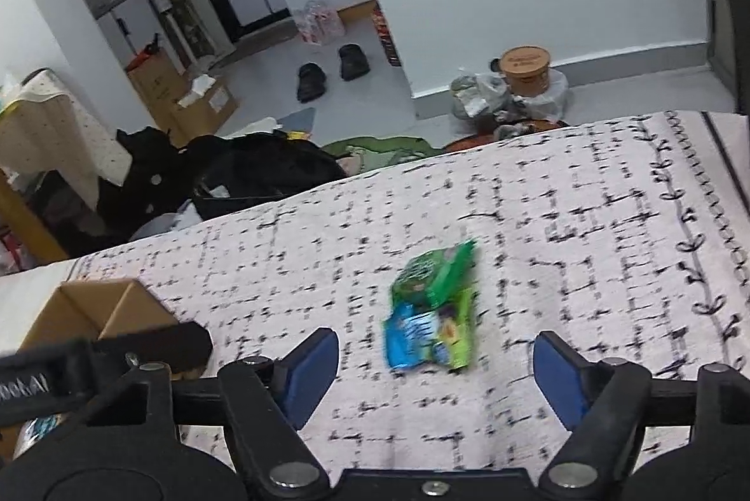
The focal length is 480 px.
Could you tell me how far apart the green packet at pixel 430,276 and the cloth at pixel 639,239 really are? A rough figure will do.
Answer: 14 centimeters.
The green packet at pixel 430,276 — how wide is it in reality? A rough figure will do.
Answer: 5 centimeters.
